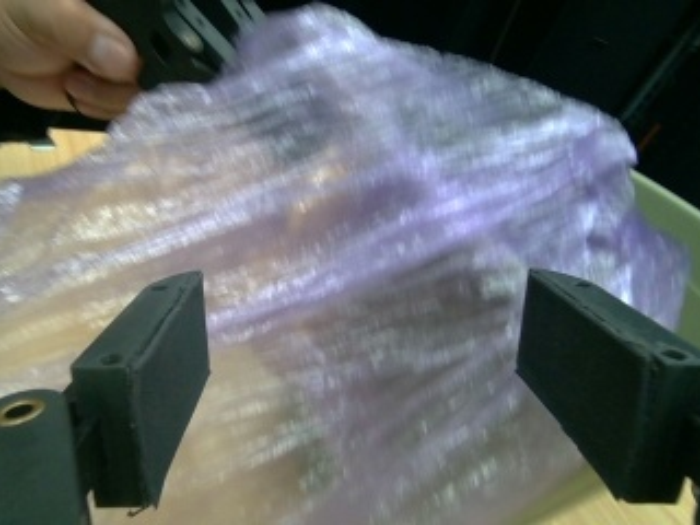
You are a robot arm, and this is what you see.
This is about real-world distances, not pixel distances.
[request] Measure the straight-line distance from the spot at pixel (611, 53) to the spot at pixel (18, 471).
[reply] 1726 millimeters
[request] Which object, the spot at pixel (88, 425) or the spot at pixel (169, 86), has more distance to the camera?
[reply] the spot at pixel (169, 86)
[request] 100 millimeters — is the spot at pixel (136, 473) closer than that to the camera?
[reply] yes
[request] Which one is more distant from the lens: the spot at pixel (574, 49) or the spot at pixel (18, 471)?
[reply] the spot at pixel (574, 49)
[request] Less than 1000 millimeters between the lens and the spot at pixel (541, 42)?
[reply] no
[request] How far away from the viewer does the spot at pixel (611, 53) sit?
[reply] 1438 millimeters
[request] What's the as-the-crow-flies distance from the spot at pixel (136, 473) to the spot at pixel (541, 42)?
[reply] 1799 millimeters
